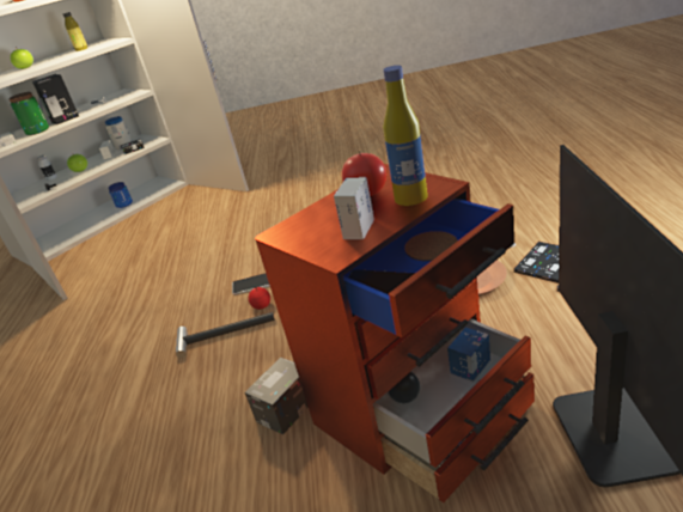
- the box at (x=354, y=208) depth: 0.92 m.
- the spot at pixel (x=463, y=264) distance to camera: 0.92 m.
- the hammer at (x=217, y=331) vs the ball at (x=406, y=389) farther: The hammer.
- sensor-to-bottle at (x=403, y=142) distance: 0.96 m.
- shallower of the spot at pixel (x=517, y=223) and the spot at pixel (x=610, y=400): The spot at pixel (x=610, y=400).
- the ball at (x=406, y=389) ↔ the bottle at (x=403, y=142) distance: 0.46 m.
